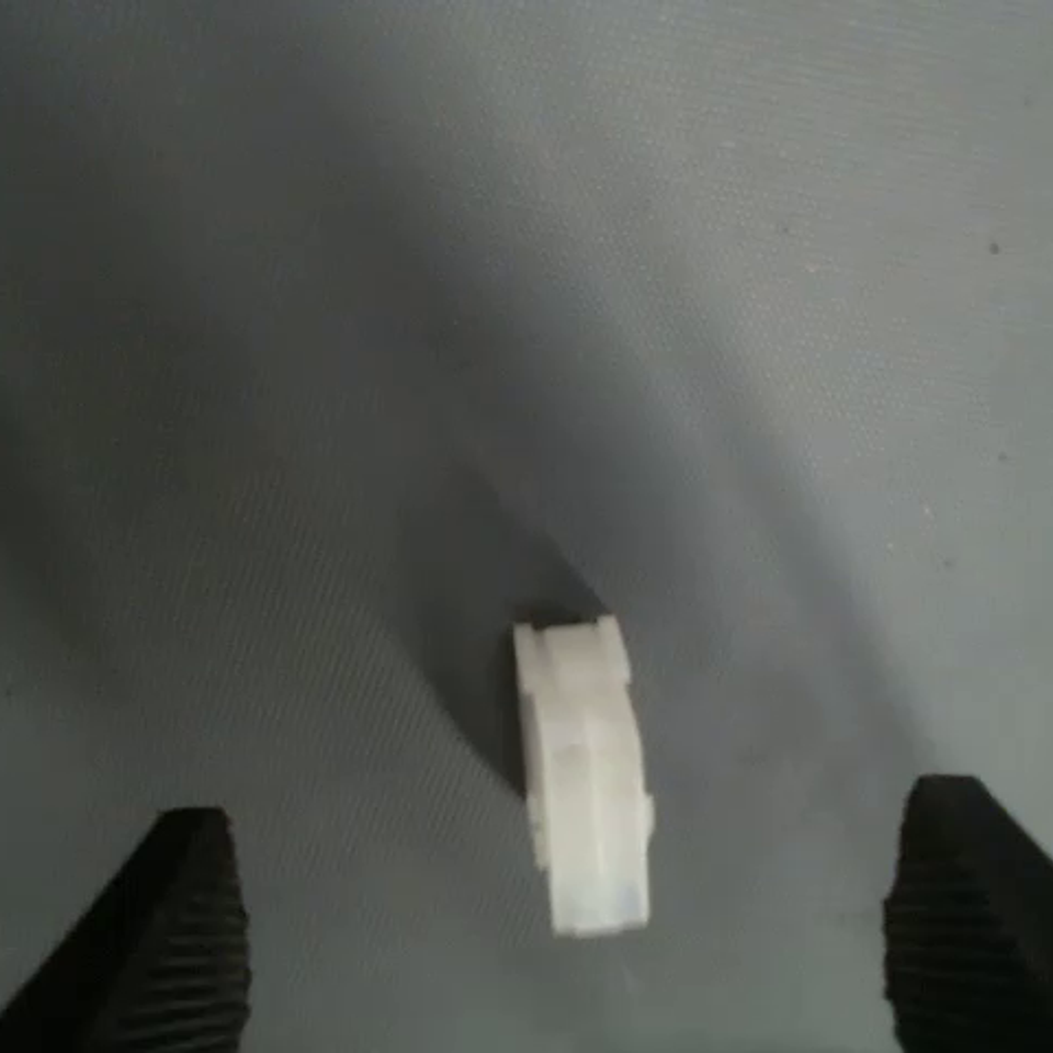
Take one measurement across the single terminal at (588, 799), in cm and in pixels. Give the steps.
Physical span: about 3.2 cm
Edge pixels: (570, 623), (603, 933)
Span in the image = sqrt((603 - 570)^2 + (933 - 623)^2) = 312 px
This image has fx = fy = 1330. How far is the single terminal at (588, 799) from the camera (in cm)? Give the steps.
Distance from the camera = focal length * physical span / span in the image = 1330 * 3.2 / 312 = 13.6 cm
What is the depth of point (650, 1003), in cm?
16.8
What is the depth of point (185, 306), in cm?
13.5
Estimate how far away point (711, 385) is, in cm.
14.0
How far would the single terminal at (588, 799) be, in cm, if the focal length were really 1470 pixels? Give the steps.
Distance from the camera = focal length * physical span / span in the image = 1470 * 3.2 / 312 = 15.1 cm
